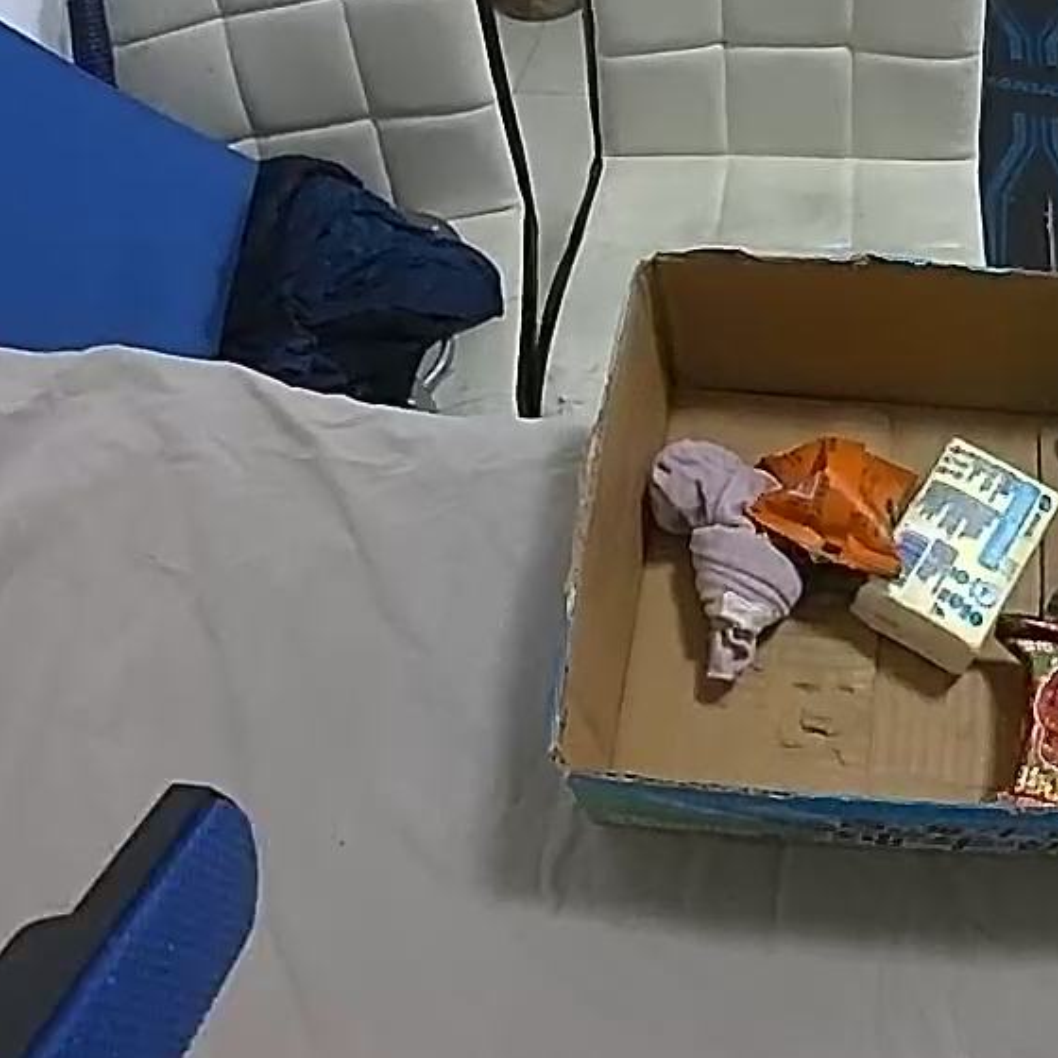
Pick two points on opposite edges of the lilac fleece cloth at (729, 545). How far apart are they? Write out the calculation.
Actual span ≈ 9.6 cm
Opposite edges: (694, 441), (759, 634)
Apparent span = √((759 − 694)² + (634 − 441)²) = 204 px
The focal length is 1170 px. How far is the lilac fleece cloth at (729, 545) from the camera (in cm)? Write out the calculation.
Depth = focal length × actual span / apparent span = 1170 × 9.6 / 204 = 55.1 cm
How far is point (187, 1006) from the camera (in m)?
0.092
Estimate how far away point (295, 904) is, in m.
0.482
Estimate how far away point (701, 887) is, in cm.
48.4
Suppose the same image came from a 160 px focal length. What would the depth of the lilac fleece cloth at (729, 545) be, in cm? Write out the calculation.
Depth = focal length × actual span / apparent span = 160 × 9.6 / 204 = 7.5 cm
